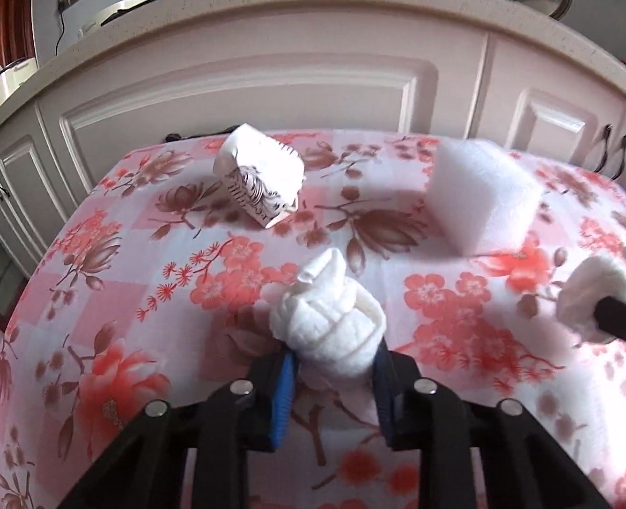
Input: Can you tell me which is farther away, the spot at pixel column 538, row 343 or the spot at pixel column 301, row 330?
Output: Of the spot at pixel column 538, row 343 and the spot at pixel column 301, row 330, the one with the larger depth is the spot at pixel column 538, row 343.
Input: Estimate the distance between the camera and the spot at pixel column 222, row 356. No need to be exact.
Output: As far as I can tell, the spot at pixel column 222, row 356 is 14 centimeters from the camera.
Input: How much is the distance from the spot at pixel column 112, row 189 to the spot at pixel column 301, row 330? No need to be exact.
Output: Straight-line distance, the spot at pixel column 112, row 189 to the spot at pixel column 301, row 330: 31 centimeters.
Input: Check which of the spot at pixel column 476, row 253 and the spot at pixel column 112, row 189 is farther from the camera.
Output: Of the spot at pixel column 476, row 253 and the spot at pixel column 112, row 189, the more distant from the viewpoint is the spot at pixel column 112, row 189.
